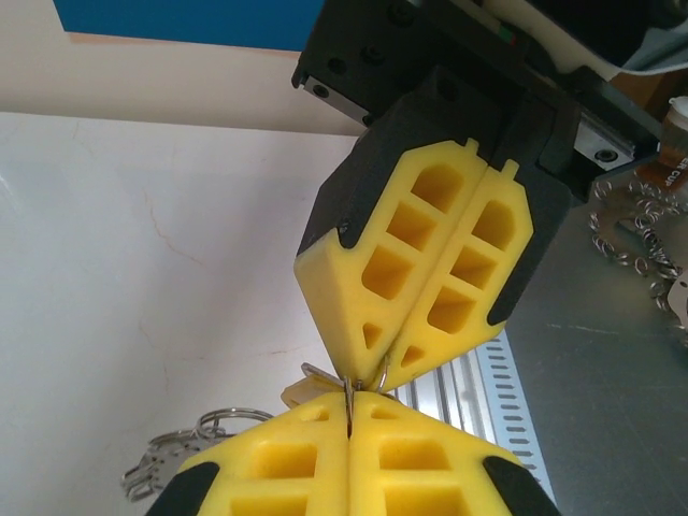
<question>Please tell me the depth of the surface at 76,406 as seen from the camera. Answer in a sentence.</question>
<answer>That's 38.0 centimetres.</answer>
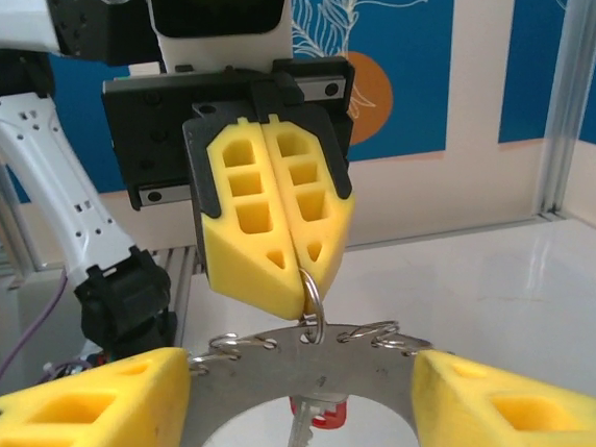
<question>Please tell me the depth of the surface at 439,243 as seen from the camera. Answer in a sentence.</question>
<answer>That's 71.9 centimetres.</answer>
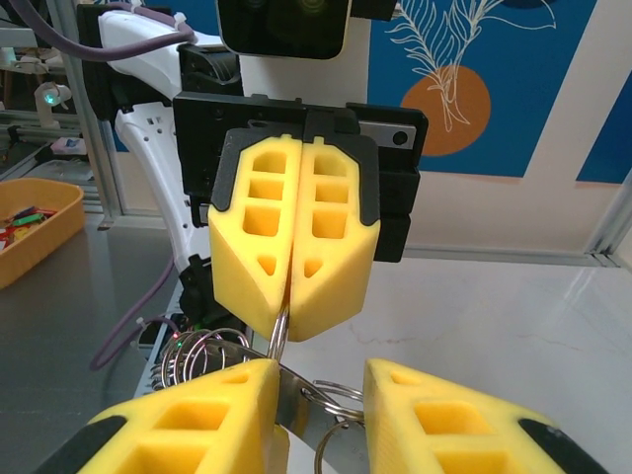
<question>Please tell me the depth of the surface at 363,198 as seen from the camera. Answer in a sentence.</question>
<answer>That's 11.8 centimetres.</answer>
